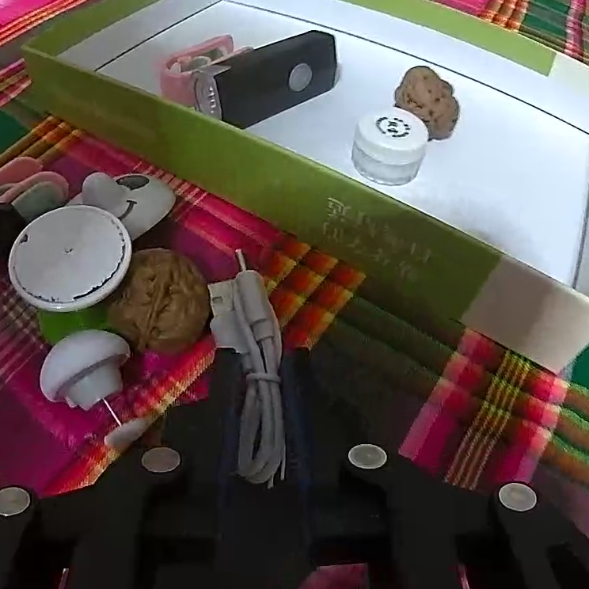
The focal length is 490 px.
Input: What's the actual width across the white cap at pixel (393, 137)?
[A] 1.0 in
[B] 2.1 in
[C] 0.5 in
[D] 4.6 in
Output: A
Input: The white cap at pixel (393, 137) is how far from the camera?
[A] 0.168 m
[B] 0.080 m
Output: A
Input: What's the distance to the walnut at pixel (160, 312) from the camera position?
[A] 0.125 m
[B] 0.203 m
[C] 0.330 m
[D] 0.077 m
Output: A
